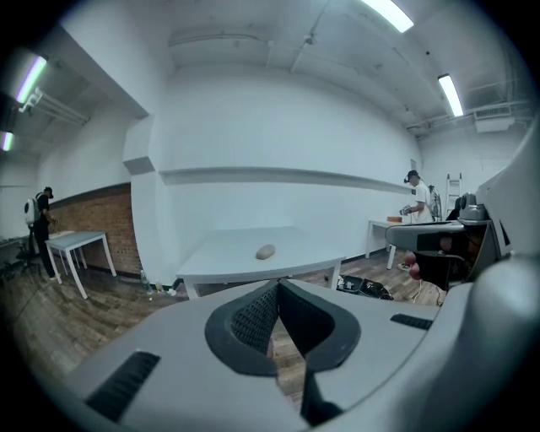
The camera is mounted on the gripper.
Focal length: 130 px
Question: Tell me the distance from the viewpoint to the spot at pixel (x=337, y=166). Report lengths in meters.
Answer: approximately 1.676 m

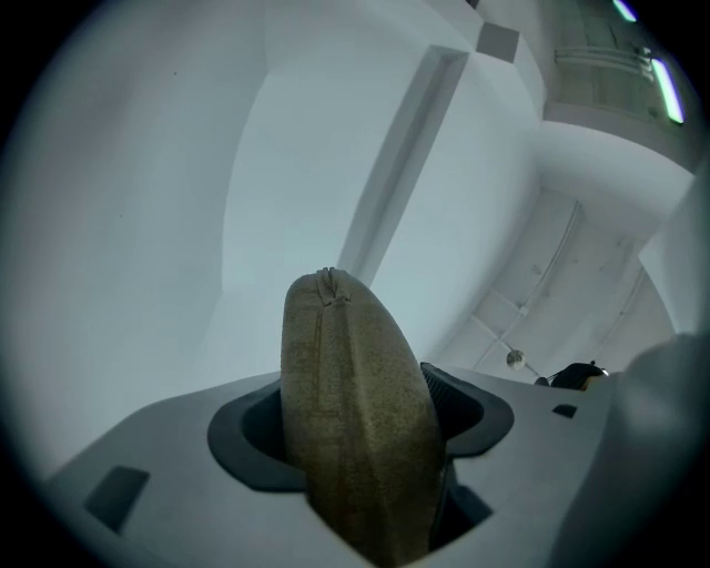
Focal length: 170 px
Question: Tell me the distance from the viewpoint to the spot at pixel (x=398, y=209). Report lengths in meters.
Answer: approximately 0.762 m

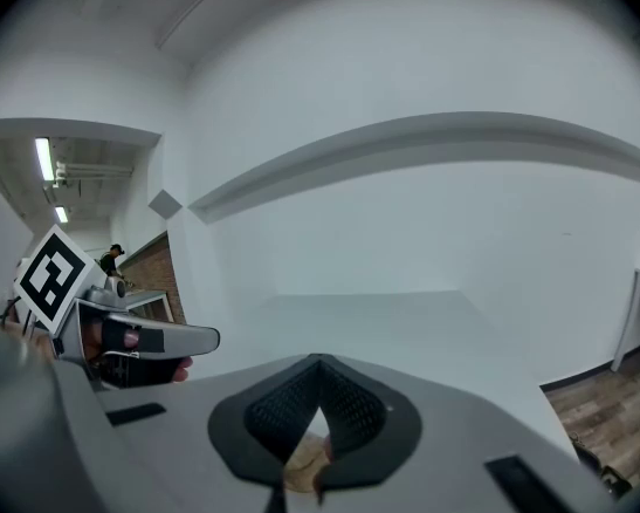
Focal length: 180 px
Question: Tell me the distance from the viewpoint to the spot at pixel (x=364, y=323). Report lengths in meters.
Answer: approximately 0.588 m

